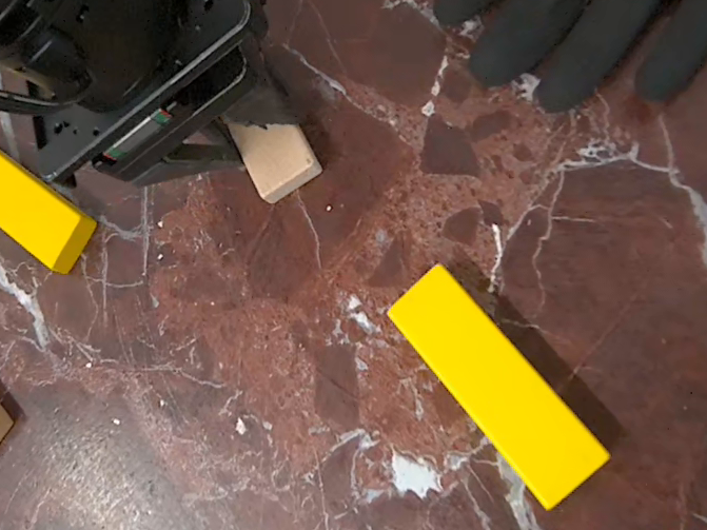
Grasp planning: width of the yellow block @ 456,337? [meters] Just the number. -> 0.029
Please tell me the depth of the yellow block @ 456,337 as seen from the camera. [meters] Just the number. -> 0.283
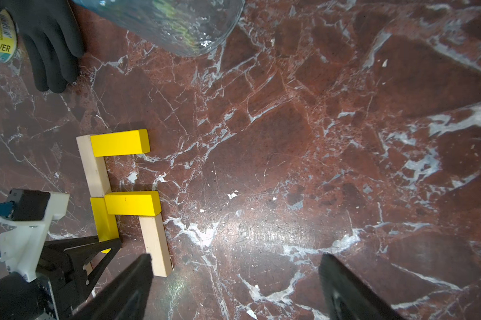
Grasp planning: width of the bright yellow rectangular bar @ 105,220? [meters] Just the number. -> 0.034
Please tell me the depth of the bright yellow rectangular bar @ 105,220 as seen from the camera. [meters] Just the number. -> 0.293
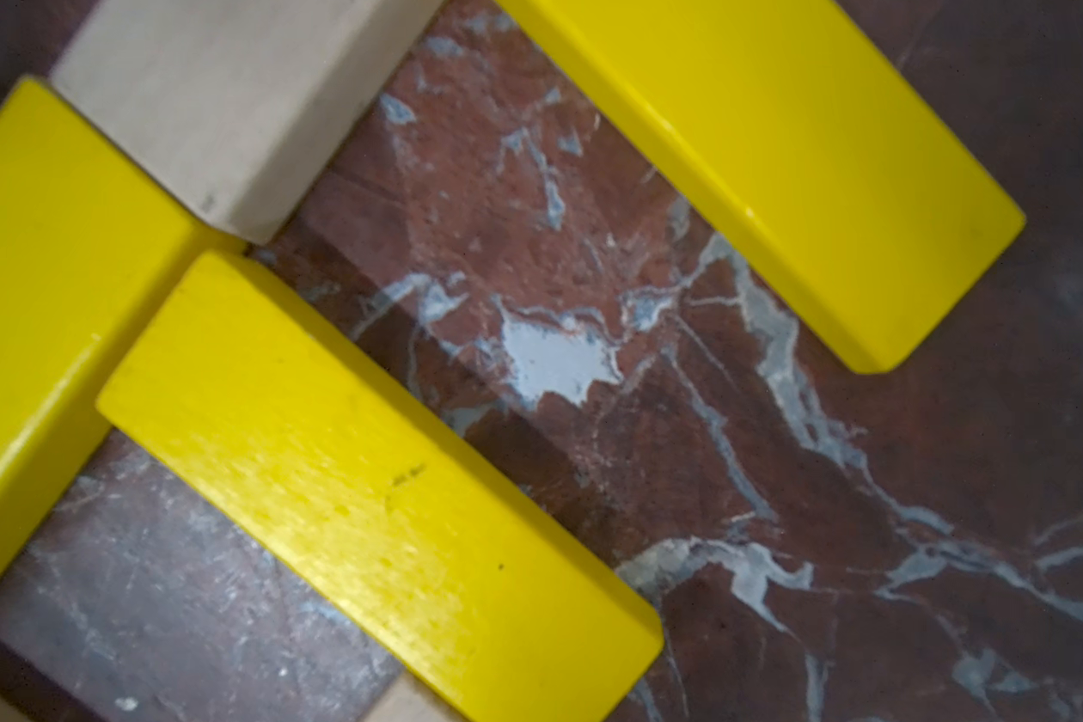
Please tell me the depth of the bright yellow rectangular bar @ 688,25 as seen from the camera. [meters] Just the number. -> 0.083
